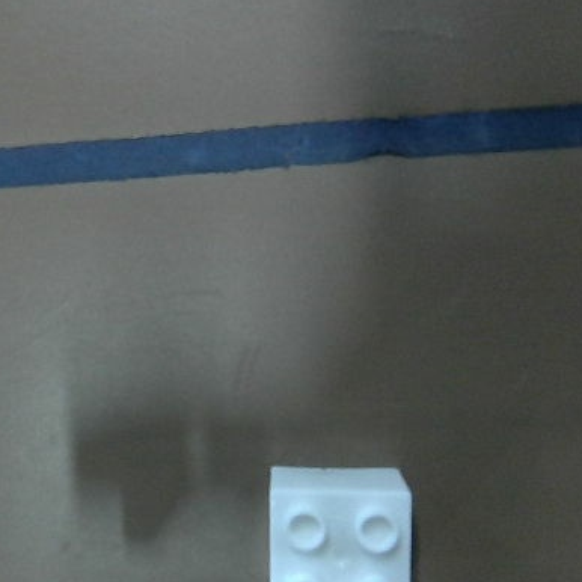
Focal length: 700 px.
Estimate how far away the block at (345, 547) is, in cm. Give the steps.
Physical size ≈ 3.2 cm
Edge pixels: (270, 547), (410, 547)
Apparent size = 410 - 270 = 140 px
Depth = focal length * physical size / apparent size = 700 * 3.2 / 140 = 16.0 cm
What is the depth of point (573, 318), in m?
0.162
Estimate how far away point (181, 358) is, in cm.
17.1
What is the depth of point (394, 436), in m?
0.168
